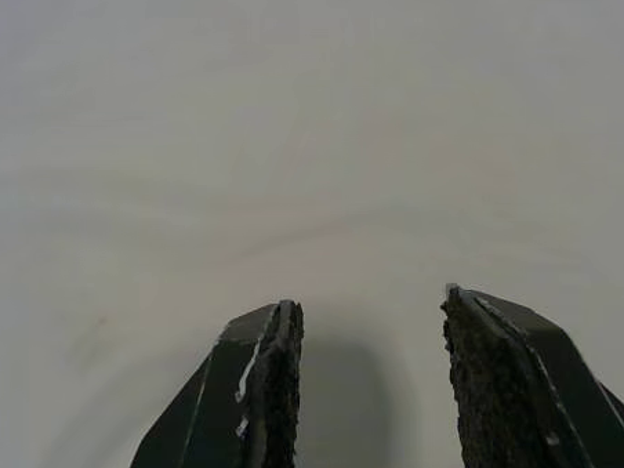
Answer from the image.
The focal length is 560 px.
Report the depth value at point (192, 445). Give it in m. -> Point (192, 445) has a depth from the camera of 0.064 metres.
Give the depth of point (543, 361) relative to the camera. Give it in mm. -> Point (543, 361) sits 70 millimetres from the camera.
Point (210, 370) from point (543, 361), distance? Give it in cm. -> A straight line from point (210, 370) to point (543, 361) would be 4.3 centimetres long.
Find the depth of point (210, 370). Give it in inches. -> In this image, the depth of point (210, 370) is roughly 2.9 inches.
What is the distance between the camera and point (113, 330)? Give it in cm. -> From the viewpoint of this photo, point (113, 330) is 21.8 centimetres away.
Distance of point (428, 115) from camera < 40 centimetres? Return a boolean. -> True
